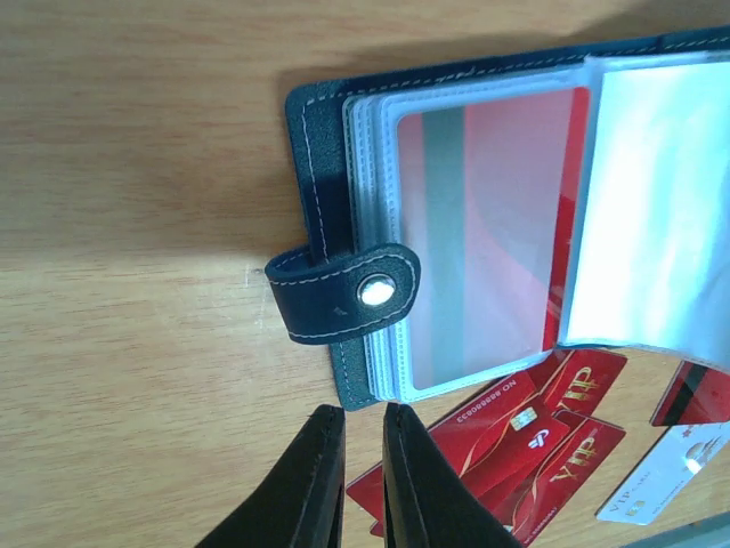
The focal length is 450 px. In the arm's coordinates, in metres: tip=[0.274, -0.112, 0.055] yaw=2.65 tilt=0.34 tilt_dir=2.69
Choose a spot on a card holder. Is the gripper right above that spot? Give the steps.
Card holder: pixel (315, 279)
Spot straight below the gripper: (314, 319)
Gap right in the picture ≈ -0.003 m
Gap up in the picture ≈ 0.025 m
Picture right, in the arm's axes = (cos(yaw), sin(yaw)) = (cos(2.65), sin(2.65)) = (-0.882, 0.472)
Picture up, in the arm's axes = (-sin(yaw), cos(yaw)) = (-0.472, -0.882)
Move = gap right · picture right + gap up · picture up = -0.003 · (-0.882, 0.472) + 0.025 · (-0.472, -0.882) = (-0.009, -0.023) m
Target = tip + move = (0.274, -0.112) + (-0.009, -0.023) = (0.265, -0.135) m
Length of the move = √((-0.009)² + (-0.023)²) = 0.025 m
Lined up (within 0.02 m)? 0.025 ≥ 0.02, so no
